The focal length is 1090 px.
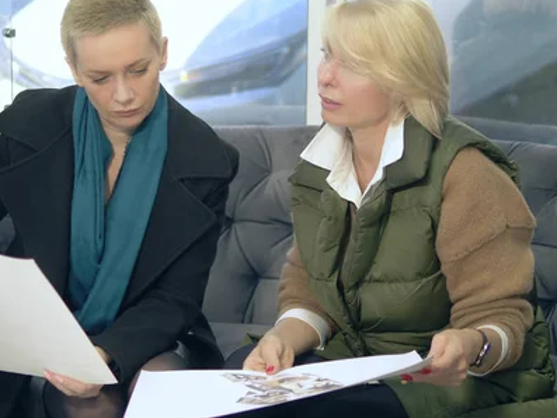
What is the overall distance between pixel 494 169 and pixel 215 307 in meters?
0.91

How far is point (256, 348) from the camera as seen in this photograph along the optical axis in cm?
177

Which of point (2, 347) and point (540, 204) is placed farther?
point (540, 204)

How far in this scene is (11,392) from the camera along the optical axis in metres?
1.93

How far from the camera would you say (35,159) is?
6.41 ft

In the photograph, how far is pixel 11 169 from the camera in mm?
1941

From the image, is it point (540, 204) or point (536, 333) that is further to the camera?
point (540, 204)

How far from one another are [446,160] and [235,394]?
544mm

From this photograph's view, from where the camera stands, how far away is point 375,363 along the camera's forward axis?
151 cm

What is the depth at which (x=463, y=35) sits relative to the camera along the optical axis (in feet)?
9.26

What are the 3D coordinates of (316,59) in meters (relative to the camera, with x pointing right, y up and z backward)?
(0.10, 0.39, -2.87)

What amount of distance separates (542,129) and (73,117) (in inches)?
52.5

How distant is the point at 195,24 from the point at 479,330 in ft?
5.13

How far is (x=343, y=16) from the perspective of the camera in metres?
1.80

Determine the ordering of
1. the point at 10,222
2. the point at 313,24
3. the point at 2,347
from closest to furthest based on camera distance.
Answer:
1. the point at 2,347
2. the point at 10,222
3. the point at 313,24

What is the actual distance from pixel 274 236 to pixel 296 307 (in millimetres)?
603

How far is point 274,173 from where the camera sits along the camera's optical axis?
8.36ft

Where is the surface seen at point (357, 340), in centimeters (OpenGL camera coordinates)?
(13, -22, -188)

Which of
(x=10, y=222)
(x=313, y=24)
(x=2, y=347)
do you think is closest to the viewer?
(x=2, y=347)

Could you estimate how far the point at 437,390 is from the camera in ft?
5.73

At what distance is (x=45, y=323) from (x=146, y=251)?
1.25ft

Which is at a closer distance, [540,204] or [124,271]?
[124,271]

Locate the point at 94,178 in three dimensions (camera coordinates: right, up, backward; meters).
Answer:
(-0.33, 0.05, -1.93)
